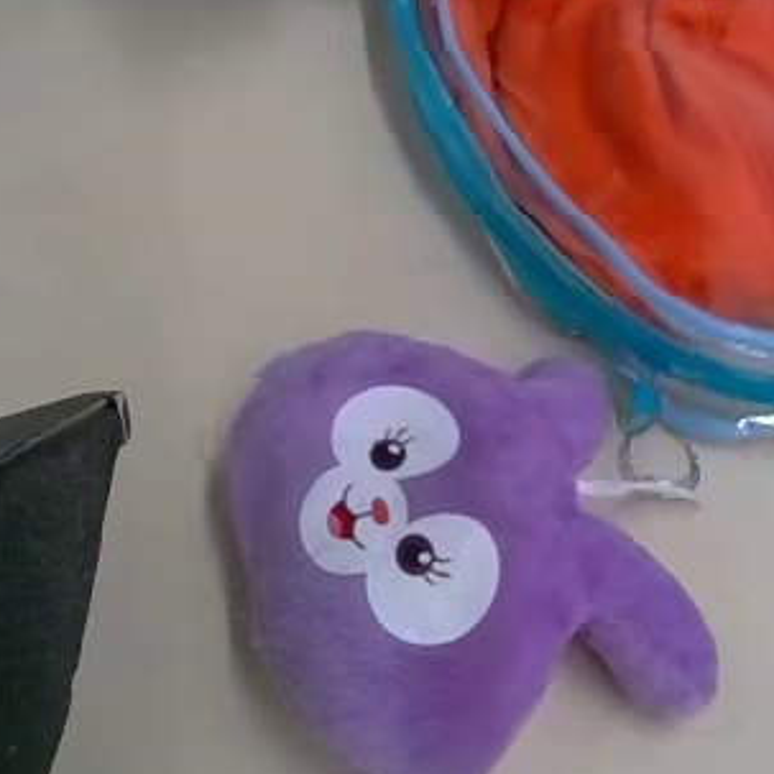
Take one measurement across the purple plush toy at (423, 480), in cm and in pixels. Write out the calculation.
Real size ~ 9.0 cm
Edges: (367, 332), (517, 729)
Apparent size = sqrt((517 - 367)**2 + (729 - 332)**2) = 424 px
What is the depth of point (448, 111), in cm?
30.0
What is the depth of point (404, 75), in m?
0.347
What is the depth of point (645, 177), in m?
0.282
